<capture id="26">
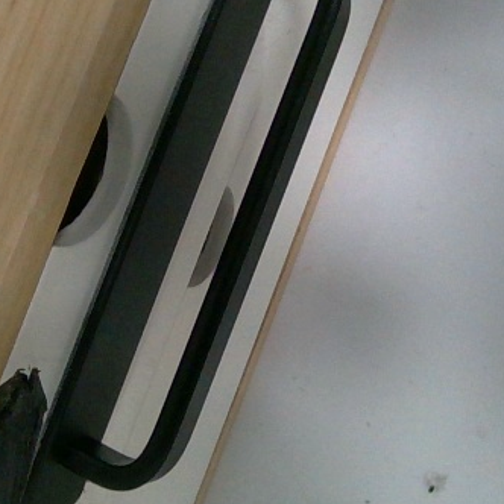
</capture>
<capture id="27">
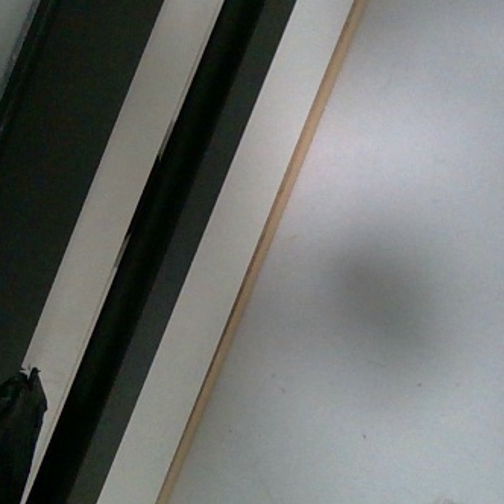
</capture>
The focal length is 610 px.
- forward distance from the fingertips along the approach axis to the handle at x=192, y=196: 0.9 in
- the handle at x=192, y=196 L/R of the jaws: left
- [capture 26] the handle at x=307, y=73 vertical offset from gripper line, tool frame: up: 1.0 in
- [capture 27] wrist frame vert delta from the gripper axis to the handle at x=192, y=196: up: 0.9 in
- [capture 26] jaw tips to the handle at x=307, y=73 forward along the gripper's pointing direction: 4.1 in
